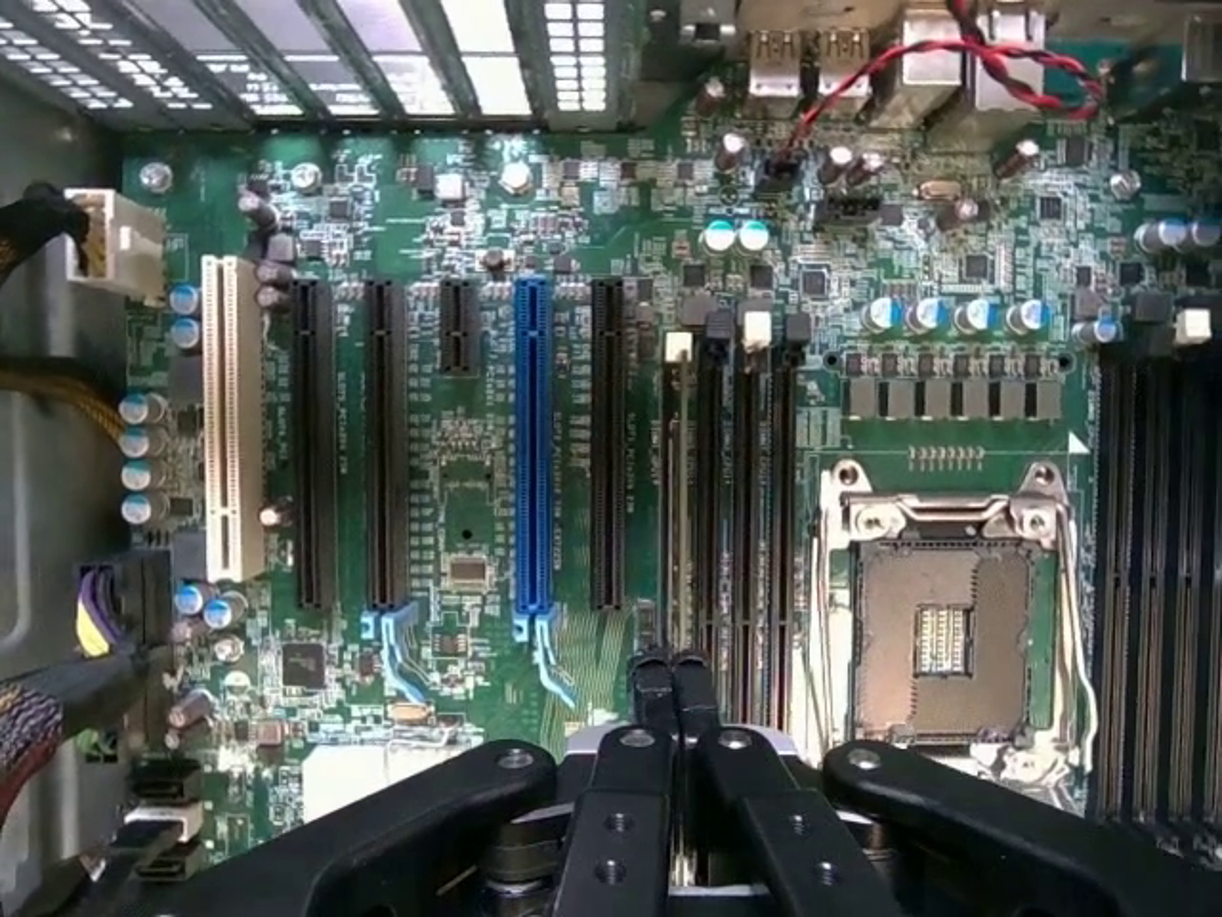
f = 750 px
To land on the ram, should the empty processor socket move up or down on screen?
up
In the picture, is the ram further left or further right than the empty processor socket?
left
Hey, quick question: would the empty processor socket be narrow enough for the gripper if the fingers open to 2 cm? (Y/N)
N
